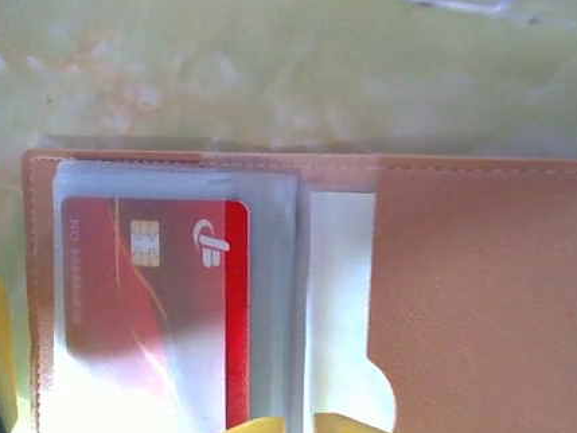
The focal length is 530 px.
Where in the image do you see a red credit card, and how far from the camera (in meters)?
[151, 300], 0.126 meters

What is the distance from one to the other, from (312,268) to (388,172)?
1.02 inches

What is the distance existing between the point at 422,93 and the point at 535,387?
63 mm

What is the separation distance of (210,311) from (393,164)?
0.052 m

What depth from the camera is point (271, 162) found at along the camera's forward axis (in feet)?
0.406

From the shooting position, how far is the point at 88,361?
0.137 m

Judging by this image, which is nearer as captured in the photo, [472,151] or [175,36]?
[472,151]

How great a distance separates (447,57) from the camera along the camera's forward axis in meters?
0.107

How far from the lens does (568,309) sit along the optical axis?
97 mm

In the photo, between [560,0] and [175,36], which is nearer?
[560,0]

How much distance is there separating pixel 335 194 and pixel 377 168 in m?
0.011

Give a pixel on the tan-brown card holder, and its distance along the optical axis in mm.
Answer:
(527, 315), 100 mm

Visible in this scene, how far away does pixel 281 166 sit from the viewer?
0.123 meters

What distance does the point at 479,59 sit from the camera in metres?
0.105

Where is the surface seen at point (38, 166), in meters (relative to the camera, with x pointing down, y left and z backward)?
(-0.015, 0.073, -0.153)

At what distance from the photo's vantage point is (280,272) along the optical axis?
0.376ft

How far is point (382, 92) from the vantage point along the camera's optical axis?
11.3 centimetres

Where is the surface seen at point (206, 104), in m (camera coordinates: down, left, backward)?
(-0.028, 0.020, -0.130)

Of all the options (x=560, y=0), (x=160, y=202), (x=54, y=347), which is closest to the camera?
(x=560, y=0)
